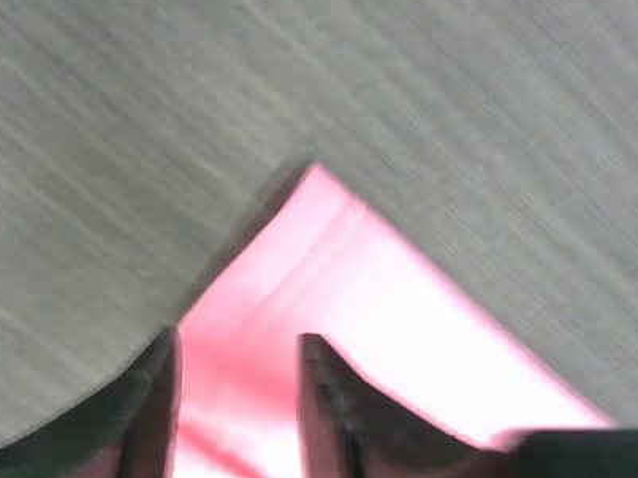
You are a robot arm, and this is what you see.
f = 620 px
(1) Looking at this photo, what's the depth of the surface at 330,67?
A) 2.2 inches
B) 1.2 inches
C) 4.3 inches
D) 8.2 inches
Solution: D
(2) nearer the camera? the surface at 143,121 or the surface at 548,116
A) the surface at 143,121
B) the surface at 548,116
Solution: A
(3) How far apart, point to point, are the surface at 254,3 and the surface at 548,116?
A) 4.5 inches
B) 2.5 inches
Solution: A
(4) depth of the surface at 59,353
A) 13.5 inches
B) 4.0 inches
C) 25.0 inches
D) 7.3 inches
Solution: D
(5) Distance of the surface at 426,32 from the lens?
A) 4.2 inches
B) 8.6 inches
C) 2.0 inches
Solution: B
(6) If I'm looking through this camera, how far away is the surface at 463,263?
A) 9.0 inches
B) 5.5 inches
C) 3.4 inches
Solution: A
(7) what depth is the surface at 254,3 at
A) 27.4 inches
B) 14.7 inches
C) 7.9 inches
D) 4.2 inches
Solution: C
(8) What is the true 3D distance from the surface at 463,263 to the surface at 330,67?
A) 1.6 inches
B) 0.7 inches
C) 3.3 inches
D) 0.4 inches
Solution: C
